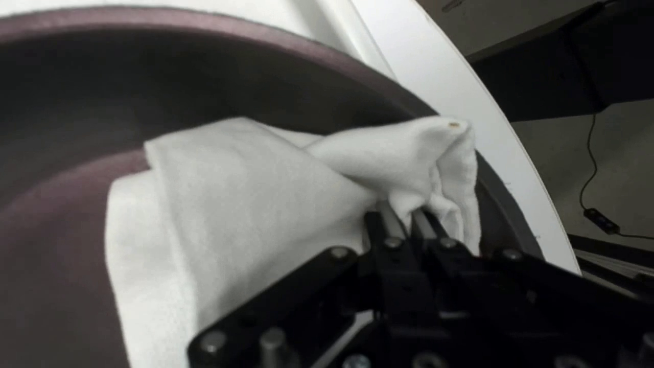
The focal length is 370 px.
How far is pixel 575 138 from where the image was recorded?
1039 millimetres

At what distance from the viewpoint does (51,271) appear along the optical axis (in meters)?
0.175

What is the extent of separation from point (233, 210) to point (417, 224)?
0.244 feet

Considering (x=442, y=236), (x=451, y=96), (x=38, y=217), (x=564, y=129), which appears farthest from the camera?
(x=564, y=129)

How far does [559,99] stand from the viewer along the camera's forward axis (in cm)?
34.2

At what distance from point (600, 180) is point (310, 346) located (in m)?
1.243

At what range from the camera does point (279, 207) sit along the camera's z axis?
16.1 cm

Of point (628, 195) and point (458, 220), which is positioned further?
point (628, 195)

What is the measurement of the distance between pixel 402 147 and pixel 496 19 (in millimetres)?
962

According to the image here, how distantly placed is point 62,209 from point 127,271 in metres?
0.052

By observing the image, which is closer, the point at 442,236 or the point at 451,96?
the point at 442,236

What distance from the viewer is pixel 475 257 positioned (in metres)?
0.124

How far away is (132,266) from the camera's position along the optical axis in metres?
0.152

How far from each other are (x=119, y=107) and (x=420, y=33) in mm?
147

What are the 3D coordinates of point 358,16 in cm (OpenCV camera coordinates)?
(1.4, -7.6, 16.9)

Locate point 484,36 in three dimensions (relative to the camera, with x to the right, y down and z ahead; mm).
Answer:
(395, -371, 936)

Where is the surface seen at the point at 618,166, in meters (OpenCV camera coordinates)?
(0.836, -0.052, 1.074)

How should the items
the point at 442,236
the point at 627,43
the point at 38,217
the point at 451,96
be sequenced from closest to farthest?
the point at 442,236, the point at 38,217, the point at 451,96, the point at 627,43

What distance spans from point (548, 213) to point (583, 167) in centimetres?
102.8

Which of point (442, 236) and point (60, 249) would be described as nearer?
point (442, 236)

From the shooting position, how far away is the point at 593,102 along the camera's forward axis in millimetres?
321

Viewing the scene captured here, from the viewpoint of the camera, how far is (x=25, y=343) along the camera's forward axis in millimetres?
173

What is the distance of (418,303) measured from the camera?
0.092 metres
